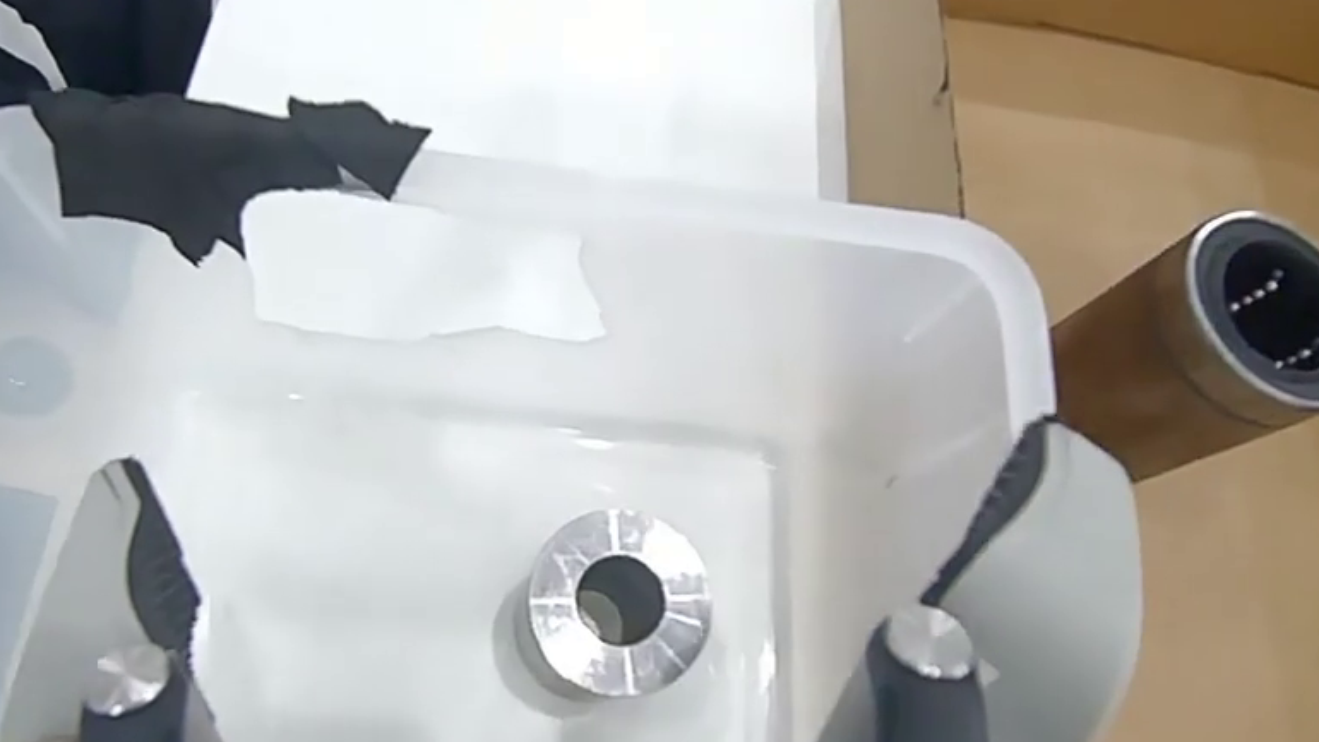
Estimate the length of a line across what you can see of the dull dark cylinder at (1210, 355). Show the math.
Actual size ≈ 4.9 cm
Endpoints: (1170, 245), (1243, 443)
Apparent size = √((1243 - 1170)² + (443 - 245)²) = 211 px
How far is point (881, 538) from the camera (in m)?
0.178
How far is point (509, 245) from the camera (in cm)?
15.5
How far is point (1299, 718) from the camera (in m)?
0.216
